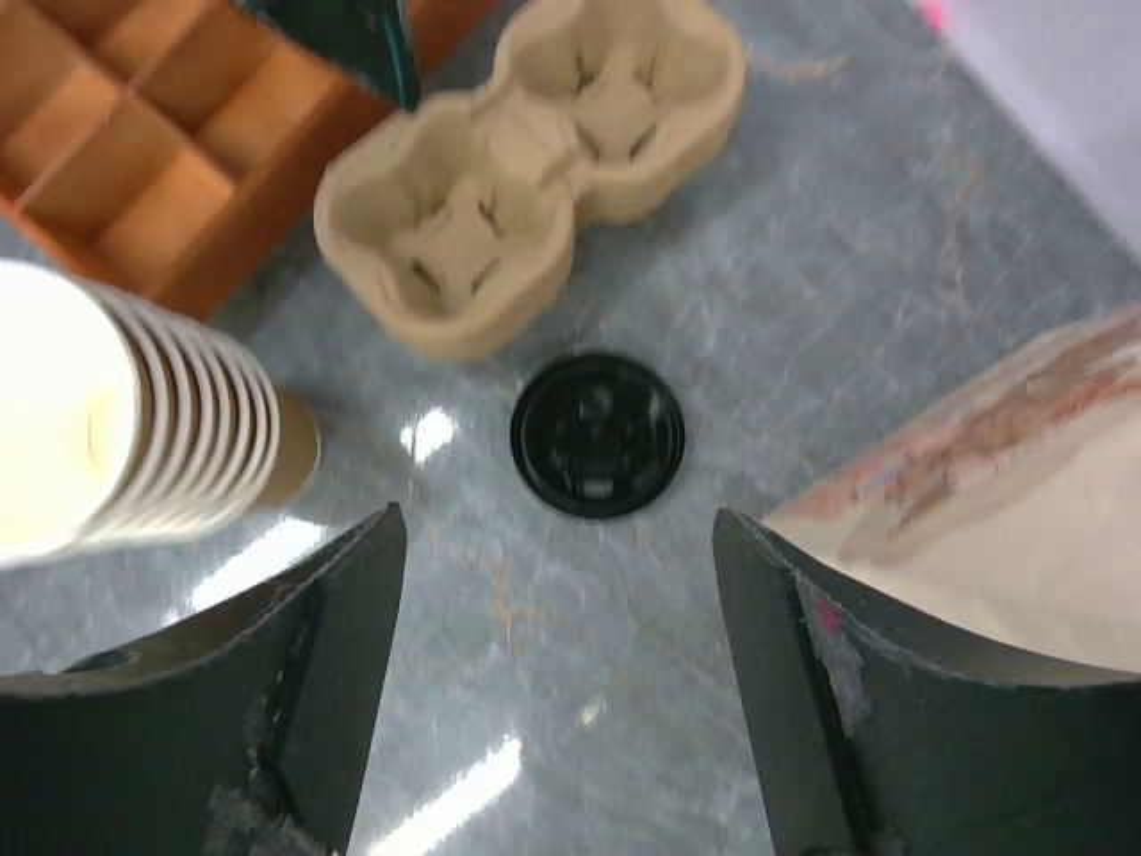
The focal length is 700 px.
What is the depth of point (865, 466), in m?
0.34
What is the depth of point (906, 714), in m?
0.07
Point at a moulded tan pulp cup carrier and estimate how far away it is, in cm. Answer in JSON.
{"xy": [450, 214], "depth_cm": 36.4}
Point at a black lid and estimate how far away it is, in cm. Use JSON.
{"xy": [596, 423], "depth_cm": 38.0}
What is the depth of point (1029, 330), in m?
0.39
